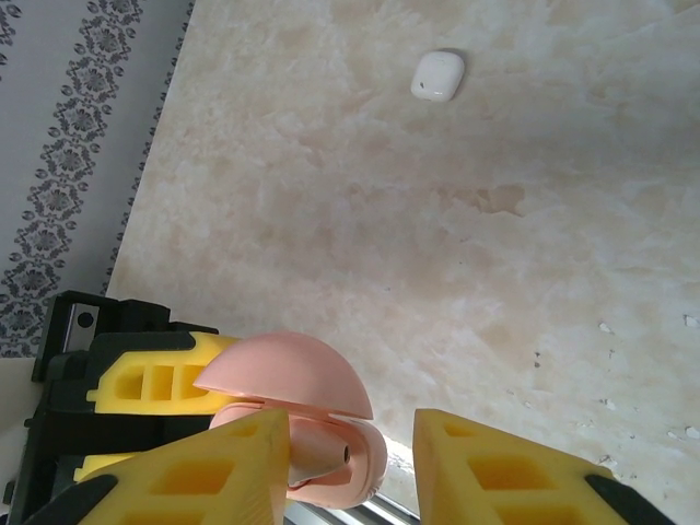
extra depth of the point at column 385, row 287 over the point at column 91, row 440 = 10in
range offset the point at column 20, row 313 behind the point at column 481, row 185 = 9in
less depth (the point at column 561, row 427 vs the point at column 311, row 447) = the point at column 311, row 447
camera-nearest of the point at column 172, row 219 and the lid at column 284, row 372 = the lid at column 284, row 372
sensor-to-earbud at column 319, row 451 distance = 4in
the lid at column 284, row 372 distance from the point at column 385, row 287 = 12in
